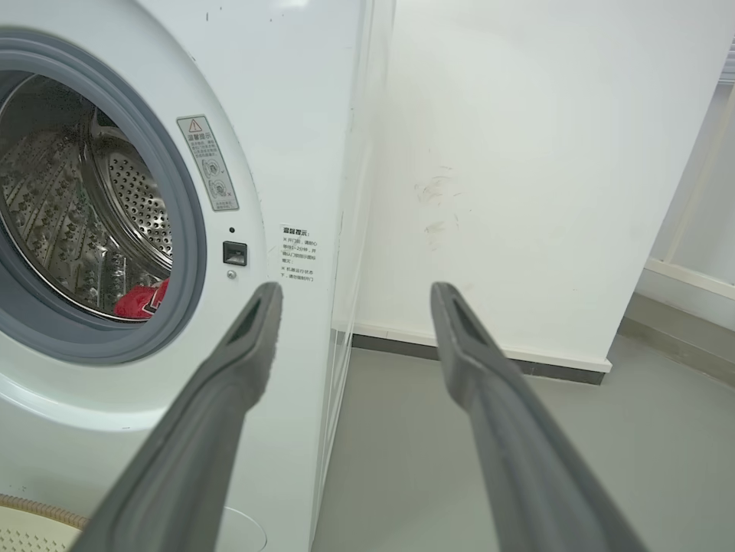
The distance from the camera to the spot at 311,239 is 0.319 m.
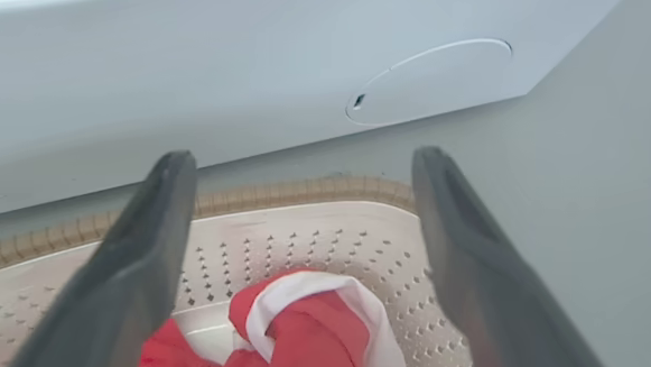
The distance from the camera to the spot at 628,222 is 0.438 m.
